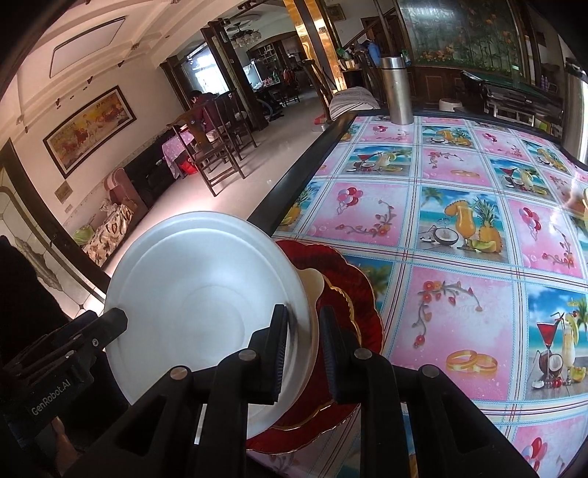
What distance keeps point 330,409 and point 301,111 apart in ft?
15.872

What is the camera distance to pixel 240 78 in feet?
10.327

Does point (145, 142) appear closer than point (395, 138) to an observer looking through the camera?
No

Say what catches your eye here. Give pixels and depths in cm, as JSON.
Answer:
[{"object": "steel flask", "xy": [396, 90], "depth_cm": 41.4}, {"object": "red plate", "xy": [353, 294], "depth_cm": 18.9}, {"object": "table", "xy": [459, 165], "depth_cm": 30.7}]

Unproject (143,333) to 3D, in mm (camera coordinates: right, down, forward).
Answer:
(-121, 63, 137)

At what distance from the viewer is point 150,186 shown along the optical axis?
10.298ft

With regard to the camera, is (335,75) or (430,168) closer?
(430,168)

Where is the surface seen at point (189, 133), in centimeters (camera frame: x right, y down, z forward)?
(-150.5, -163.0, 250.5)

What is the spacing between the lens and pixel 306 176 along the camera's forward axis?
417 millimetres

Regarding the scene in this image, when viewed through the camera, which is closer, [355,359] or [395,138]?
[355,359]

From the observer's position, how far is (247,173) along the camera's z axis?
2.502m

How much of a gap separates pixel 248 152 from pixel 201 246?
3.335 m

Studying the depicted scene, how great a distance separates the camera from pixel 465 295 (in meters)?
0.180

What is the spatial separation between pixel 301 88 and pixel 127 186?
16.603ft

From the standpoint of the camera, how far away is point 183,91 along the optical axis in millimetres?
3596

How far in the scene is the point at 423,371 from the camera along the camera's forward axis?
0.214ft

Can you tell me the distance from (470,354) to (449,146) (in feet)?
1.330

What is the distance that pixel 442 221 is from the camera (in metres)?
0.248
